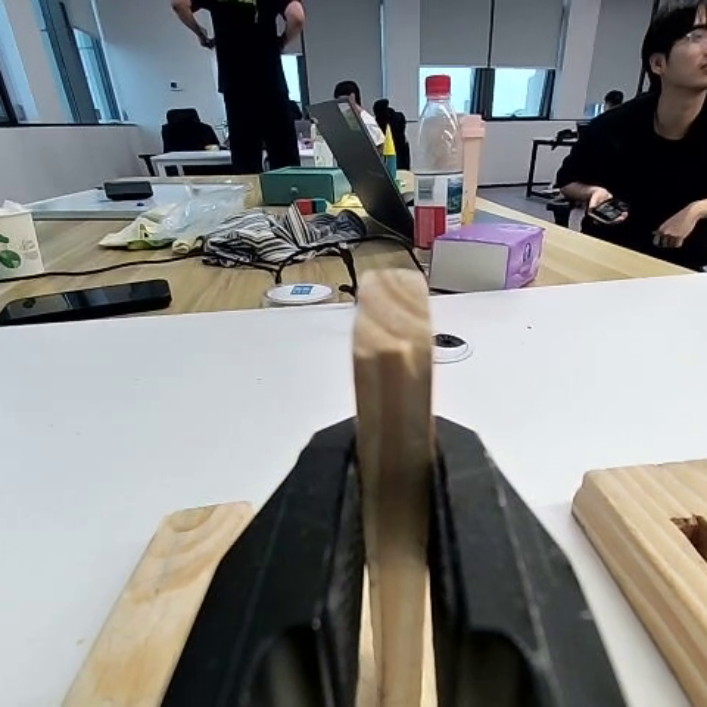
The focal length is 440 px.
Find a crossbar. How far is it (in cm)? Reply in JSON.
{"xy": [392, 339], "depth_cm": 6.5}
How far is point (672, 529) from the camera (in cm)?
14.8
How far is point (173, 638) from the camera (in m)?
0.128
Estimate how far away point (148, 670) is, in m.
0.121
